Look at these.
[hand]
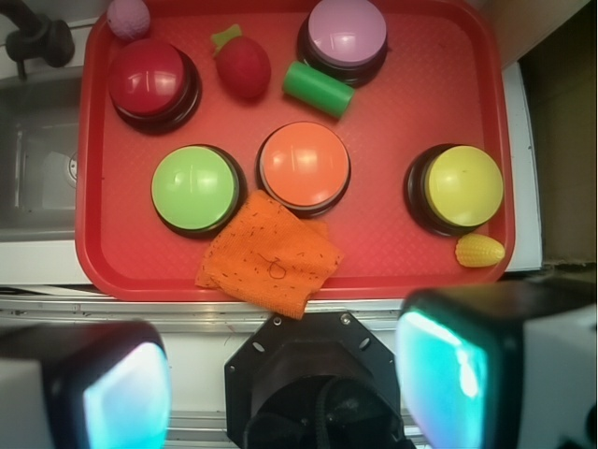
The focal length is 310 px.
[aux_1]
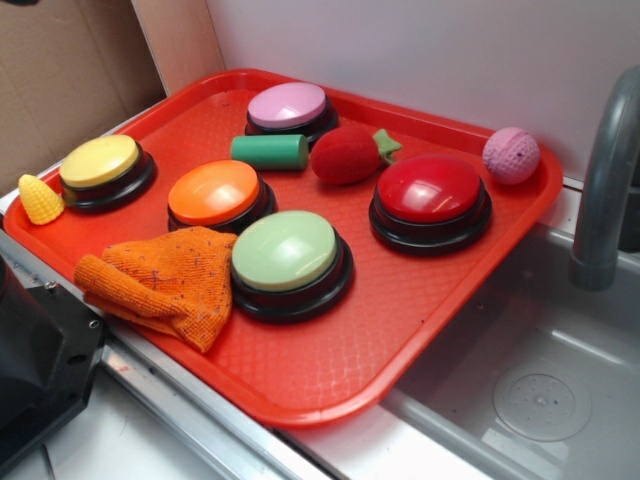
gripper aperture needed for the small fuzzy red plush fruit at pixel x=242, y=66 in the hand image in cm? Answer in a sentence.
I'd say 4.6 centimeters.
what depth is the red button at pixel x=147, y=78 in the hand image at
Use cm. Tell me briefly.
Roughly 26.2 centimeters.
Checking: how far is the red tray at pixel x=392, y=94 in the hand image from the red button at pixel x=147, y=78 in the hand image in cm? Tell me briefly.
Around 23.2 centimeters.
